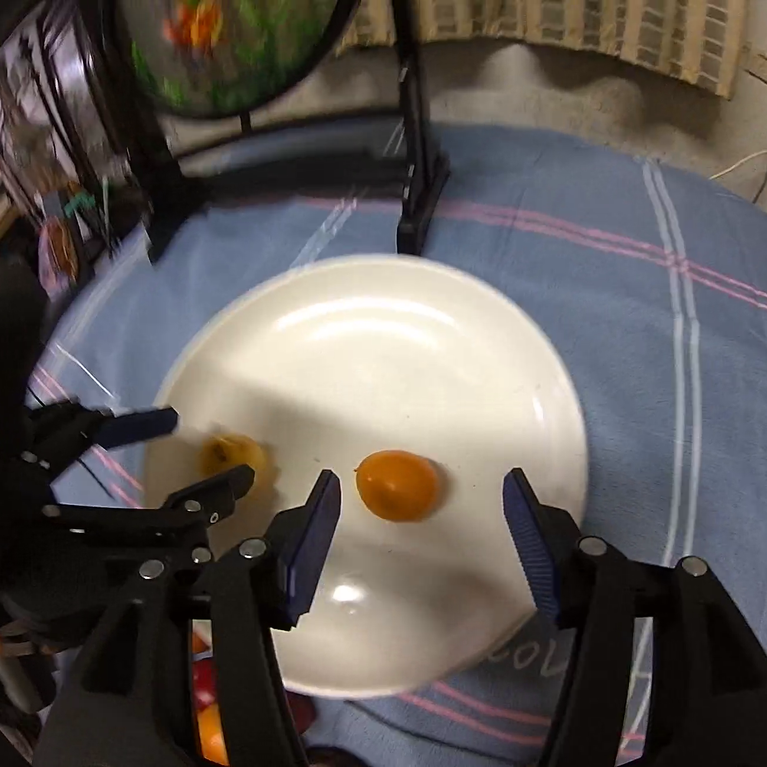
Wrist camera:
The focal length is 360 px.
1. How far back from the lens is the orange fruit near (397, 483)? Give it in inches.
Its depth is about 6.1 in.
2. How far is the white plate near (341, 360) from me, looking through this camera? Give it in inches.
8.8 in from the camera.
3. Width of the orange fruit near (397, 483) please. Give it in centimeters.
Close to 3.9 cm.
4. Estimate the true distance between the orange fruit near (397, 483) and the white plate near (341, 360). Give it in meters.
roughly 0.099 m
